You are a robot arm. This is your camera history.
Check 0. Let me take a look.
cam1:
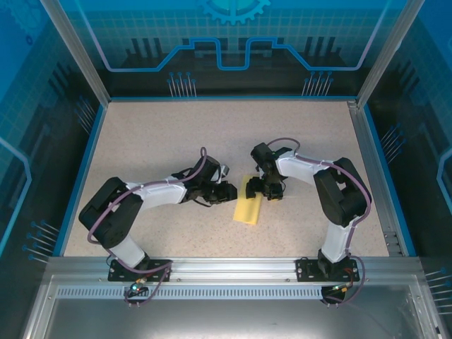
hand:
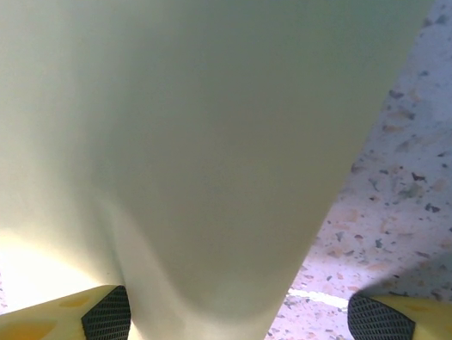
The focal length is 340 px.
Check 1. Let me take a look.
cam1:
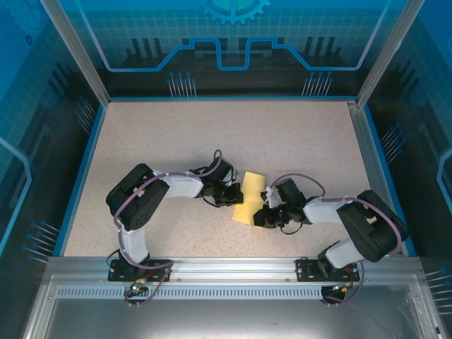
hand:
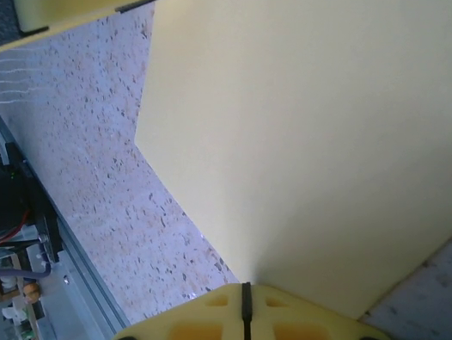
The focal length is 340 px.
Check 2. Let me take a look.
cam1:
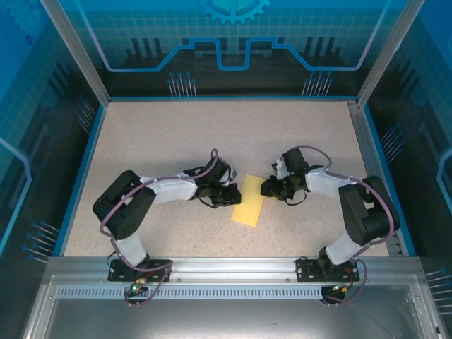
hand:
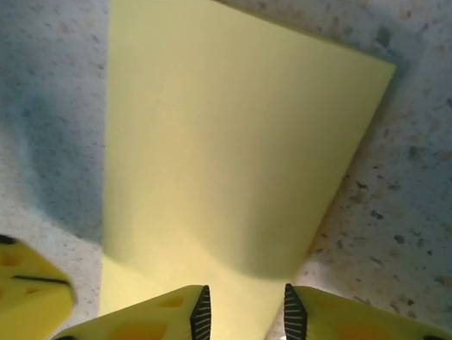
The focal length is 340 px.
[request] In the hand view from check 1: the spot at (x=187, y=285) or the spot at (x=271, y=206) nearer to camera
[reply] spot at (x=271, y=206)
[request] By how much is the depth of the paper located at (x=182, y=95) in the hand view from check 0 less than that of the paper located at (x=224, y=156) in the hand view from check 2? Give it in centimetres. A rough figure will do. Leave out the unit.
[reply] 4
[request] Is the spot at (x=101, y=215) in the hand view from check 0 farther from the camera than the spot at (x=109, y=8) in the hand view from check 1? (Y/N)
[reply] Y.
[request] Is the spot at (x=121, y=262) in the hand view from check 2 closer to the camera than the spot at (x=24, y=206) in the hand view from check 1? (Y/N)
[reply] Y.
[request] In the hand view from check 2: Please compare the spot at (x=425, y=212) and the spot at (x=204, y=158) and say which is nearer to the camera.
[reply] spot at (x=425, y=212)
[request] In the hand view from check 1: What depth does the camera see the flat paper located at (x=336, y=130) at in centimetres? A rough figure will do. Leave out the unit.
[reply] 6
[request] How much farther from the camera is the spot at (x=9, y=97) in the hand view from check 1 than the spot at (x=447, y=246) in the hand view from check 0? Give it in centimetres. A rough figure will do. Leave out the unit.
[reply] 33
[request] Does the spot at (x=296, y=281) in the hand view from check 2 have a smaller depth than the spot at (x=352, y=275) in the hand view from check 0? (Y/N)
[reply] N.
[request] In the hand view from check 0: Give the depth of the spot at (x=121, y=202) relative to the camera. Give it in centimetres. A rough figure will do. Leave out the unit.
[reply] 9
